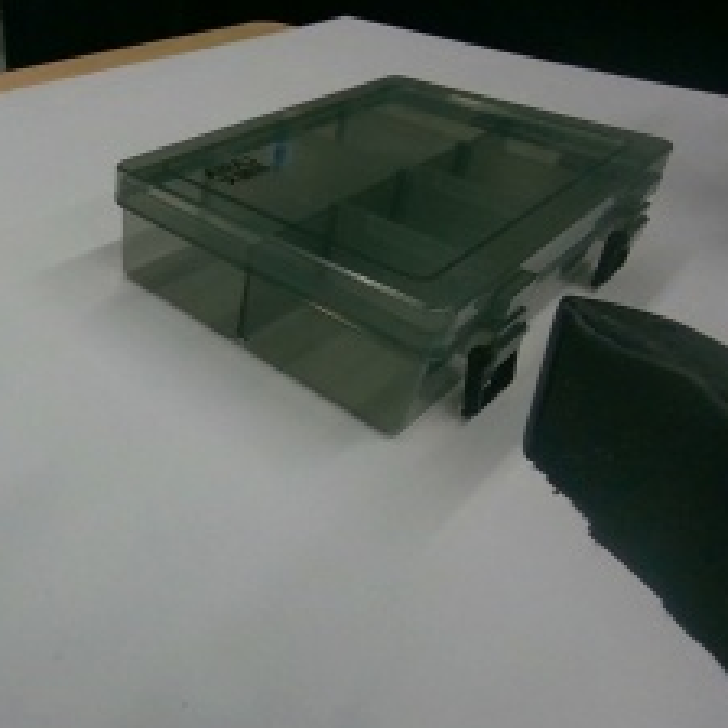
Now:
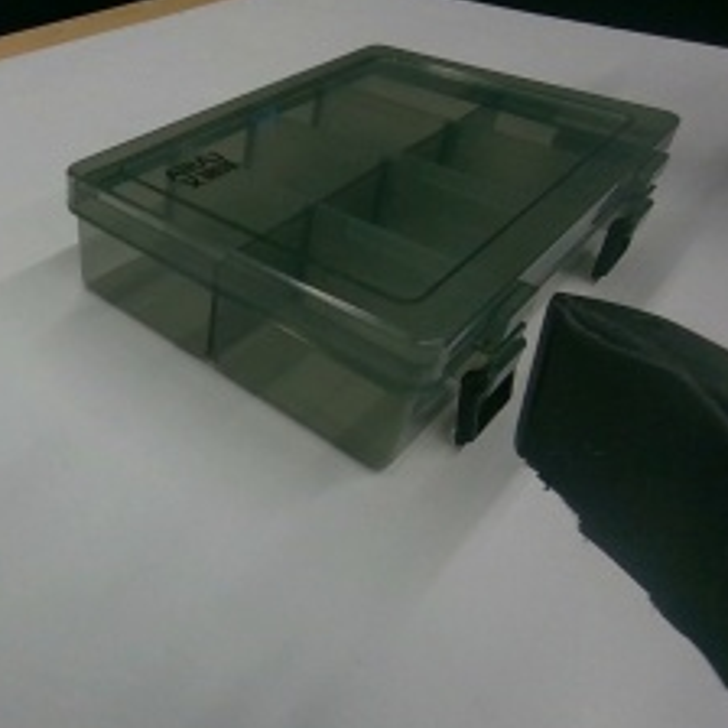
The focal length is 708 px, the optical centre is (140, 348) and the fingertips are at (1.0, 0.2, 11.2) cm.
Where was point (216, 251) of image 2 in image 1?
[253, 237]
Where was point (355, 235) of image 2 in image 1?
[375, 229]
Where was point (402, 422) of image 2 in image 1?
[414, 389]
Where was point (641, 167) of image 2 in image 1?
[635, 184]
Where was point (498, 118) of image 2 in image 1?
[506, 141]
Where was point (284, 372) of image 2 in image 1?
[309, 350]
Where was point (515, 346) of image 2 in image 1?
[517, 327]
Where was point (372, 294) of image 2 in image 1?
[389, 271]
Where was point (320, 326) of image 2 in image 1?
[344, 300]
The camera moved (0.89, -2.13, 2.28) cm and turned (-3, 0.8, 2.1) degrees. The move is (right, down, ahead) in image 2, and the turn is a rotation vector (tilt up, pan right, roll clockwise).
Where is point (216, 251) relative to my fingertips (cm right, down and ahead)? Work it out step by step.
Match in image 1: (253, 237)
Lens distortion: small
Without the rotation = (253, 237) rotated by (3, -0.8, -2.1) degrees = (239, 195)
Parallax in y = 195 - 251 = -56 px
Pixels from centre = 195 - 348 = -153 px
Depth = (focal length * move down - pixels from centre * move ahead) / parallax = (708 * (-2.13) - (-153) * 2.28) / (-56) = (-1508.04 - (-348.84)) / (-56) = -1159.2 / (-56) = 20.7 cm
Right of the camera = (x - centre x) * depth / focal length = (216 - 140) * 20.7 / 708 = 2.2 cm
Down from the camera = (y - centre y) * depth / focal length = (251 - 348) * 20.7 / 708 = -2.8 cm
From the fingertips = (right, down, depth) - fingertips = (2.2, -2.8, 20.7) - (1.0, 0.2, 11.2) = (1.2, -3.0, 9.5) cm
Between the fingers? no
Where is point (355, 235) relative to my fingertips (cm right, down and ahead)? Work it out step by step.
Match in image 1: (375, 229)
Lens distortion: small
Without the rotation = (375, 229) rotated by (3, -0.8, -2.1) degrees = (361, 183)
Parallax in y = 183 - 235 = -52 px
Pixels from centre = 183 - 348 = -165 px
Depth = (focal length * move down - pixels from centre * move ahead) / parallax = (708 * (-2.13) - (-165) * 2.28) / (-52) = (-1508.04 - (-376.2)) / (-52) = -1131.84 / (-52) = 21.8 cm
Right of the camera = (x - centre x) * depth / focal length = (355 - 140) * 21.8 / 708 = 6.6 cm
Down from the camera = (y - centre y) * depth / focal length = (235 - 348) * 21.8 / 708 = -3.5 cm
From the fingertips = (right, down, depth) - fingertips = (6.6, -3.5, 21.8) - (1.0, 0.2, 11.2) = (5.6, -3.7, 10.6) cm
Between the fingers? no
